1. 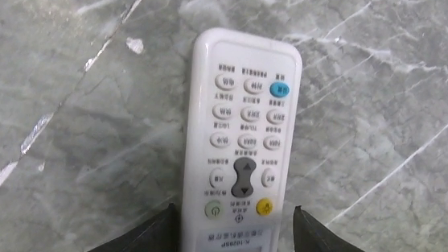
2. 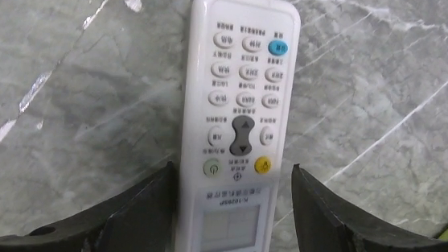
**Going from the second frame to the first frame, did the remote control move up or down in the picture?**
Down.

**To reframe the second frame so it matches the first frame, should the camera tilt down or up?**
Up.

